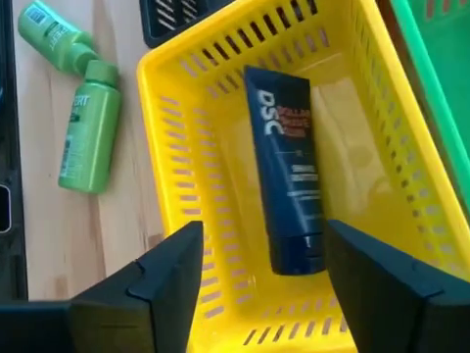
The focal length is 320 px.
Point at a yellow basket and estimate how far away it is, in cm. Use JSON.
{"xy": [175, 73], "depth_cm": 17.1}
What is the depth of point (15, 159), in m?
0.30
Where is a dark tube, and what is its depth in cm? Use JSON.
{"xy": [291, 181], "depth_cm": 15.1}
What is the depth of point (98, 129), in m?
0.23
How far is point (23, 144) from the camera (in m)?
0.30
